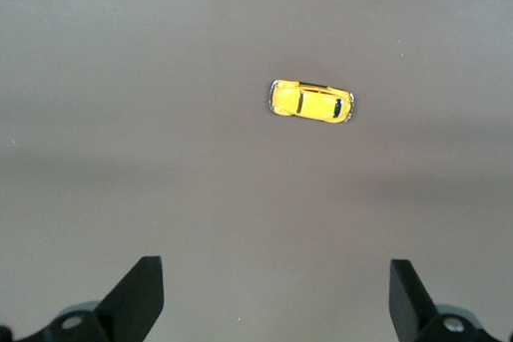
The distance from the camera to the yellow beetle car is 50 cm.
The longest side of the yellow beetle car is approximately 11 cm.
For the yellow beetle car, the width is 4 cm.
